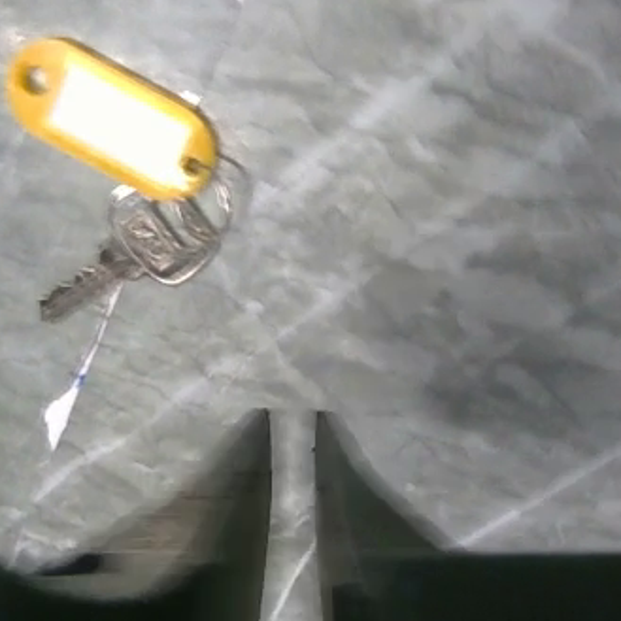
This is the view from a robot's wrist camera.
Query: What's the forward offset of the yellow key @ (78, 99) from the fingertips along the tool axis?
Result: The yellow key @ (78, 99) is 6 centimeters ahead.
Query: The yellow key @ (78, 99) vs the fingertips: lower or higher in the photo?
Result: In the photo, the yellow key @ (78, 99) appears higher than the fingertips.
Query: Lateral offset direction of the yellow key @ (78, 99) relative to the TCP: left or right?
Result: Pretty sure it's left.
